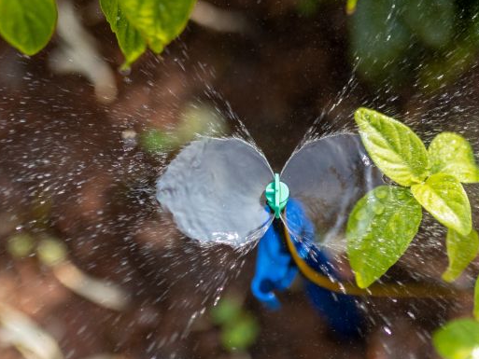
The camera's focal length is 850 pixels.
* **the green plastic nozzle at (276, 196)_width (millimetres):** 12
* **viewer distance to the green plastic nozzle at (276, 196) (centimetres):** 40.0
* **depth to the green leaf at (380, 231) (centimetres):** 29.7
